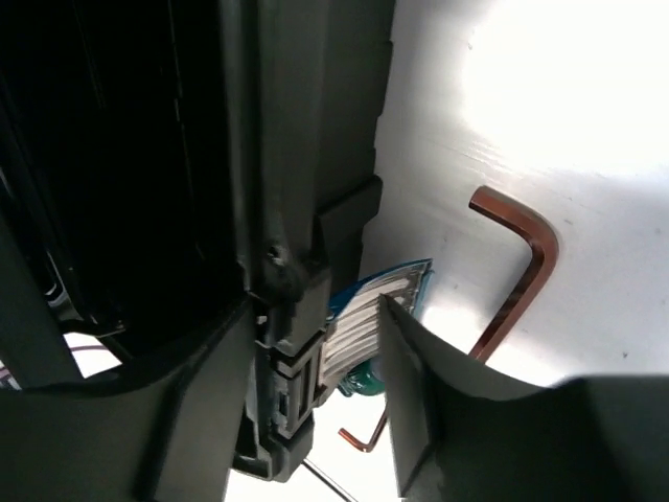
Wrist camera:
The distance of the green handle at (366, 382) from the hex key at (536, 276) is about 0.132 m.
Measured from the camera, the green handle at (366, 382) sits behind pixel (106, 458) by 0.216 m.
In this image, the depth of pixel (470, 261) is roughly 0.213 m.
